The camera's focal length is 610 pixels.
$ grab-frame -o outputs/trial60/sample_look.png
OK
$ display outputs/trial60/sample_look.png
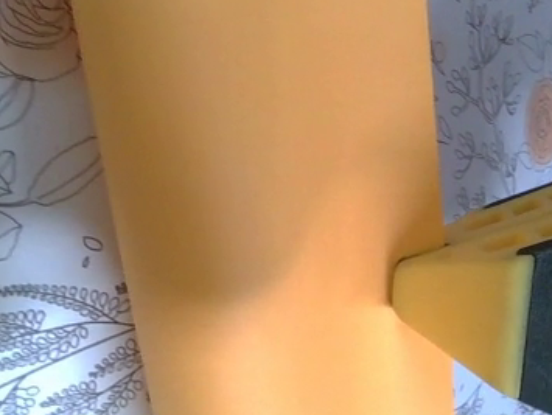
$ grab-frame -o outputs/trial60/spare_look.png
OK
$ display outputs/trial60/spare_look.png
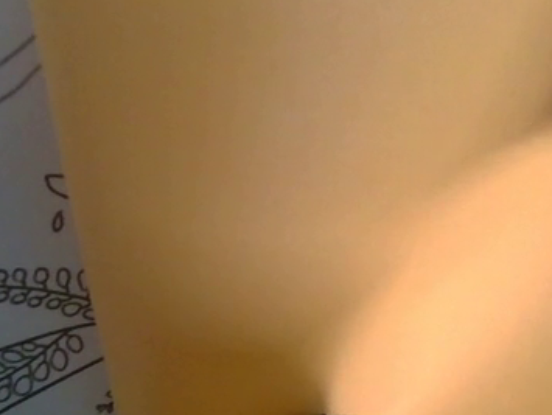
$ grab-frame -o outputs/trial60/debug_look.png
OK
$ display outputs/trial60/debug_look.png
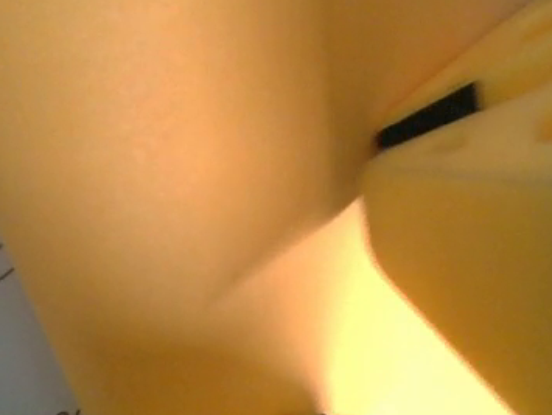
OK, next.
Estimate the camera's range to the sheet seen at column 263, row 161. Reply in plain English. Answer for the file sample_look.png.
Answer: Close to 124 millimetres.
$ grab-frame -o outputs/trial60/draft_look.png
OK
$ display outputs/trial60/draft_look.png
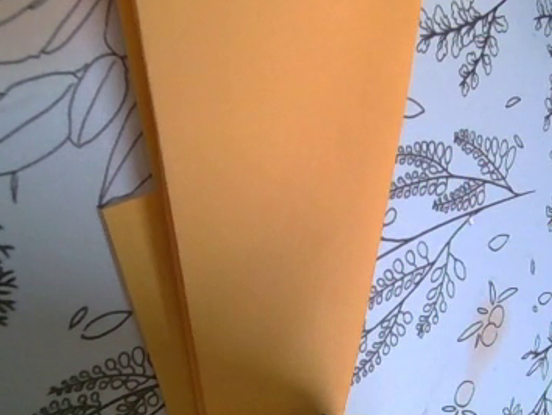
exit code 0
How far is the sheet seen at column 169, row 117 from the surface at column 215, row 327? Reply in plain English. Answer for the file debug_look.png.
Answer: About 27 millimetres.
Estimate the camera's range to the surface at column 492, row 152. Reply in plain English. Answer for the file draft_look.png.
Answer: 113 millimetres or so.
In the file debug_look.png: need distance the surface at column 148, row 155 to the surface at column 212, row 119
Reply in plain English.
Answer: Somewhere around 9 millimetres.
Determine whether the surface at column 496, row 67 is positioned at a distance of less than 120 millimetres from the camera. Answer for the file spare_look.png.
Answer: Yep.
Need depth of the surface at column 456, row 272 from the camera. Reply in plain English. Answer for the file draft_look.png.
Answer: 111 millimetres or so.
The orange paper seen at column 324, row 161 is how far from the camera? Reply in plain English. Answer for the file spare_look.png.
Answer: I'd say 83 millimetres.
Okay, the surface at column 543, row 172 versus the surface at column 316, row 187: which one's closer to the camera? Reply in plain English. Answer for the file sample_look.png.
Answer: The nearer one is the surface at column 316, row 187.
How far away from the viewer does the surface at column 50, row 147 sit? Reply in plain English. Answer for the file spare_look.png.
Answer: Somewhere near 65 millimetres.
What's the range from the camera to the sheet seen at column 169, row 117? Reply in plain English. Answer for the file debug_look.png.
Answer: 68 millimetres, roughly.
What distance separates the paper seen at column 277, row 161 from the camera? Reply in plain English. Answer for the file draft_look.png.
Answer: I'd say 81 millimetres.
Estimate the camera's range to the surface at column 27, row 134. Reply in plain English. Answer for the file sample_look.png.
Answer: About 115 millimetres from the camera.
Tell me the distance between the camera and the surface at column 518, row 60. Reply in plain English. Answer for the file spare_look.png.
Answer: The depth is 98 millimetres.
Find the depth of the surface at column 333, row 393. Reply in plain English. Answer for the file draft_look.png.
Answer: Looks like 94 millimetres.
